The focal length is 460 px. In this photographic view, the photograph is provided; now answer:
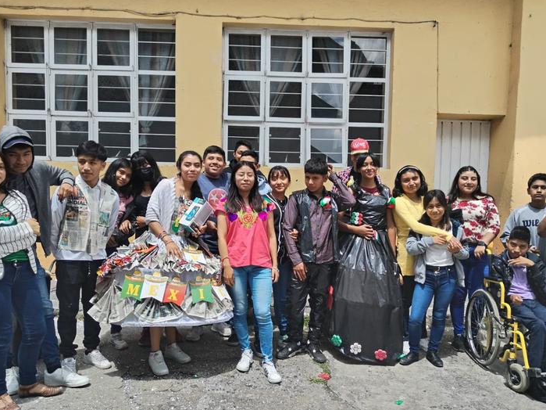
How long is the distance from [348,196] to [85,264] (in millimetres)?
2264

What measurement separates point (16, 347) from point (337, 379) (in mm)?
2445

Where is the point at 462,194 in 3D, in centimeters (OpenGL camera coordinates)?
(185, 10, -449)

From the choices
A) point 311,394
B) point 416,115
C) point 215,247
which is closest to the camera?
point 311,394

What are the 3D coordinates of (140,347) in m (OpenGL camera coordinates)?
(-1.23, -1.32, -4.28)

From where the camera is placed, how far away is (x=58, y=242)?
11.9 ft

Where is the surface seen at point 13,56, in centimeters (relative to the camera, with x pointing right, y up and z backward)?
(-371, 212, -675)

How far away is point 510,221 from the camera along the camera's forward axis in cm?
425

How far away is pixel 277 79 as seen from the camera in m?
6.89

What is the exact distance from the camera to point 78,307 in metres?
3.76

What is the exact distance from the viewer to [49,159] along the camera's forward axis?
6.78m

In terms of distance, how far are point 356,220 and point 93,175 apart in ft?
7.44

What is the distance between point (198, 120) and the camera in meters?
6.56

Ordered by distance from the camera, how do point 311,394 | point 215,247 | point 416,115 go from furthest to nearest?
point 416,115 > point 215,247 > point 311,394

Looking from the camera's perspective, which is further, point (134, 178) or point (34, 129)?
point (34, 129)

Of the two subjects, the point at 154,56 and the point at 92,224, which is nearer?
the point at 92,224

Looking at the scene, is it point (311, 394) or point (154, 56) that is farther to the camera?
point (154, 56)

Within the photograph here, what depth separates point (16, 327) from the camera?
3391 mm

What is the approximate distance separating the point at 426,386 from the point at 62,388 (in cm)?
278

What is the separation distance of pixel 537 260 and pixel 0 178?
13.3 feet

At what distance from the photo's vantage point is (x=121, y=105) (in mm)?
6864

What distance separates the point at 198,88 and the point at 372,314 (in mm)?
4137

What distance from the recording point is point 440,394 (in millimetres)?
3487
